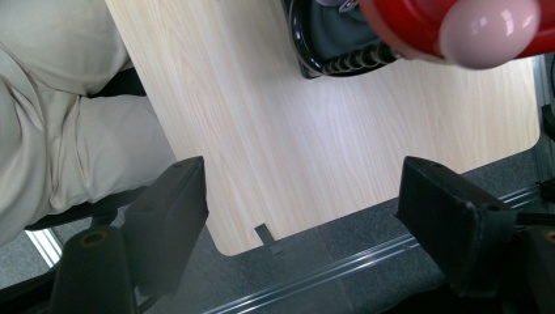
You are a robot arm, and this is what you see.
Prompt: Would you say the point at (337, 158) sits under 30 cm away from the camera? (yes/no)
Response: No.

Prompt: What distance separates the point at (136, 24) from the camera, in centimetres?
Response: 40.5 cm.

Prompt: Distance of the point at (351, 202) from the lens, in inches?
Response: 19.5 in.

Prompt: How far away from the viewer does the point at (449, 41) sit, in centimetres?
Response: Looks like 11.1 cm.

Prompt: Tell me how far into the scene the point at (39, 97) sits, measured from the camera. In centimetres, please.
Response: It's roughly 49.7 cm from the lens.

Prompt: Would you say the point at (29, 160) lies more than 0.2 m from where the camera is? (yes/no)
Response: Yes.

